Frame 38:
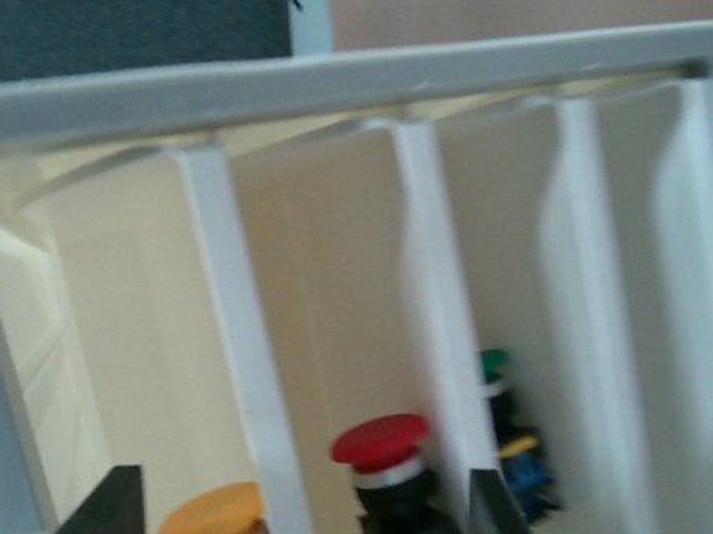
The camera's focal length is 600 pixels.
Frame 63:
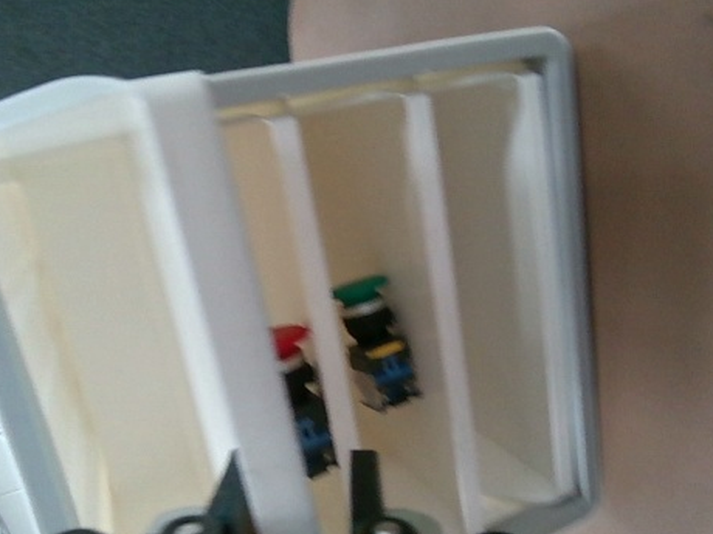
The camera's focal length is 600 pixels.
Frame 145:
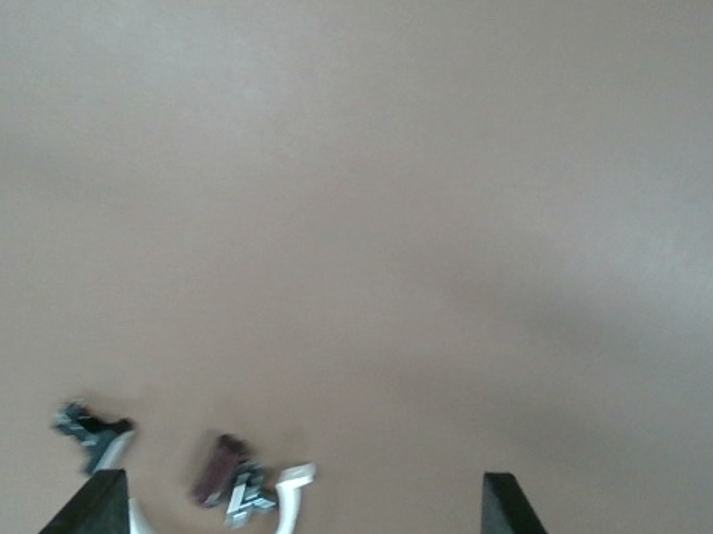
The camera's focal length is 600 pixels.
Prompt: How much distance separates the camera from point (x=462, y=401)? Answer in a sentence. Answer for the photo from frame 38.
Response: Relative to the camera, point (x=462, y=401) sits at a depth of 200 millimeters.

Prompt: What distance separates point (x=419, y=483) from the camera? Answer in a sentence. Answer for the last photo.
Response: Point (x=419, y=483) appears at a camera distance of 542 millimeters.

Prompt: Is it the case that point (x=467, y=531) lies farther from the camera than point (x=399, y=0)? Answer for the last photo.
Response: Yep

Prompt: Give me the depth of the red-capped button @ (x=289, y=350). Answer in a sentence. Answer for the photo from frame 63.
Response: The camera sees the red-capped button @ (x=289, y=350) at a depth of 309 millimeters.

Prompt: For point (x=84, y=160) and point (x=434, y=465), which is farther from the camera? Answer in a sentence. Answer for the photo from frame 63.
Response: In terms of distance to the camera, between point (x=84, y=160) and point (x=434, y=465) the larger belongs to point (x=434, y=465).

